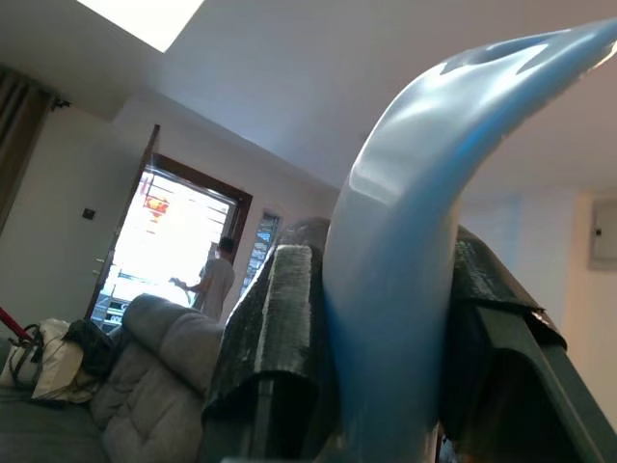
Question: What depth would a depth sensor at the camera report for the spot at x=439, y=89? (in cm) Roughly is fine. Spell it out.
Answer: Seven centimetres

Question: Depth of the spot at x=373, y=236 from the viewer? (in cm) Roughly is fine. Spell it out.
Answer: Six centimetres

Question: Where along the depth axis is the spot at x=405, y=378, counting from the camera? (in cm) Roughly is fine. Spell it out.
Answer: Six centimetres

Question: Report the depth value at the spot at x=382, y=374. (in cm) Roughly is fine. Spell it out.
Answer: Six centimetres

